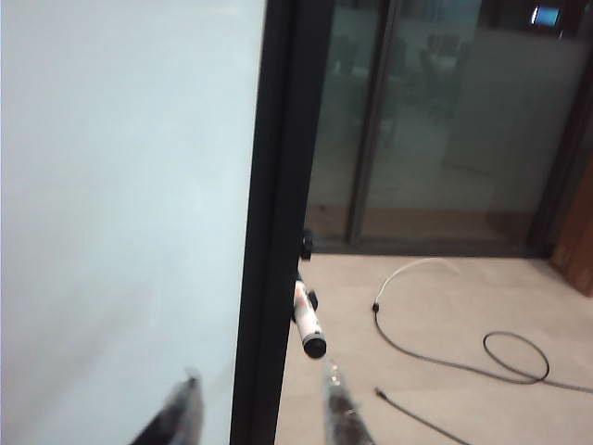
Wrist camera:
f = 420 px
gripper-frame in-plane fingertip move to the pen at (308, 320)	right: 1cm, down: 13cm
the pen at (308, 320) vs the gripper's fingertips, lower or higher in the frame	higher
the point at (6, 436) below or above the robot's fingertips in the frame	below
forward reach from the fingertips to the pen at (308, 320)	15cm
